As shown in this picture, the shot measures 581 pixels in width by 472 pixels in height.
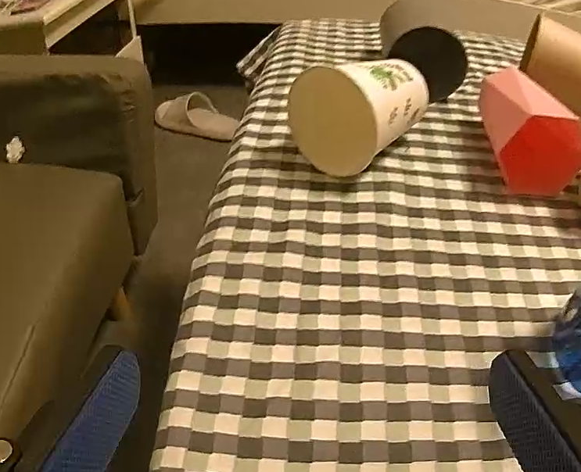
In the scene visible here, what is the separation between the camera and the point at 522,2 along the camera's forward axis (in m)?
1.096

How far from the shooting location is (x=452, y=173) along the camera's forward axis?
0.312m

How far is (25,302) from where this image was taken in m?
0.487

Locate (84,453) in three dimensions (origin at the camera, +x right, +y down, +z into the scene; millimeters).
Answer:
(-41, 43, 82)

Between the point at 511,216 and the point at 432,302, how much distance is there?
95mm

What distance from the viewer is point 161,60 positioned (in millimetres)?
1548

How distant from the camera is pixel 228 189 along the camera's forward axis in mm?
298

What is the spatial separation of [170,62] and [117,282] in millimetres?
1077

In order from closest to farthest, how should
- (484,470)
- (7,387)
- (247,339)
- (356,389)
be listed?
(484,470) < (356,389) < (247,339) < (7,387)

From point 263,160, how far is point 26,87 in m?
0.512

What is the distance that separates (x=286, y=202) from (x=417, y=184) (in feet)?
0.281

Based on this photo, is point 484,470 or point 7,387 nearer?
point 484,470

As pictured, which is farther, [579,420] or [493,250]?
[493,250]

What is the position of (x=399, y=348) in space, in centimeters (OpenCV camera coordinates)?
(5.0, 5.3, 21.5)

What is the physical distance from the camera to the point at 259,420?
190mm

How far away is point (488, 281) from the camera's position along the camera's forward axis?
24.4 cm

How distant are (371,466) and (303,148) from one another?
0.675ft

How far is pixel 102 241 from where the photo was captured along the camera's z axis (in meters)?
0.635

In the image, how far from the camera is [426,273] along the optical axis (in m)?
0.249

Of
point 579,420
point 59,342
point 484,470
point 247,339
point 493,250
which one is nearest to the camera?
point 579,420

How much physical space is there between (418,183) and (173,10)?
1185 millimetres

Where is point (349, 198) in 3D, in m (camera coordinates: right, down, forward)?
(0.036, -0.023, 0.291)

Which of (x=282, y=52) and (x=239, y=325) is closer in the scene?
(x=239, y=325)
